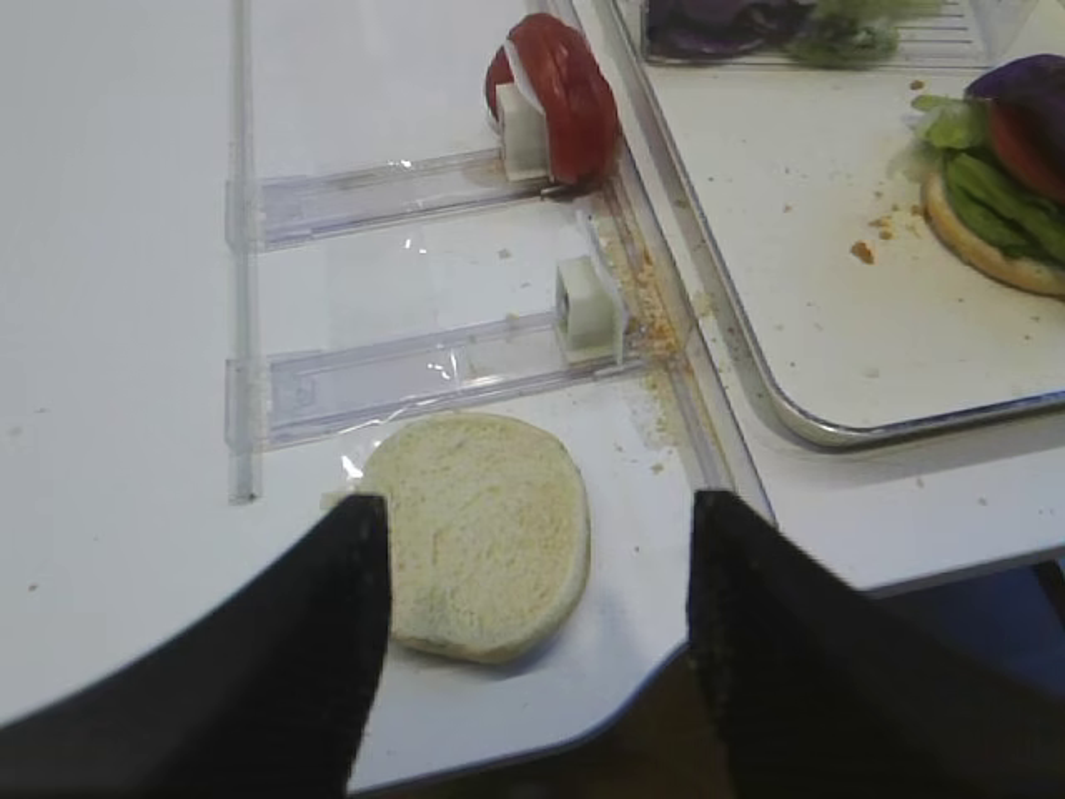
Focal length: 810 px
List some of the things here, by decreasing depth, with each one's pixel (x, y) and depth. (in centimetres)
1. white block: [523, 127]; 35.1 cm
2. red tomato slice: [561, 67]; 34.2 cm
3. sandwich: [994, 188]; 32.7 cm
4. round flatbread: [1030, 275]; 32.6 cm
5. red tomato slice: [1009, 127]; 32.0 cm
6. white block: [588, 315]; 30.0 cm
7. round flatbread: [490, 546]; 27.3 cm

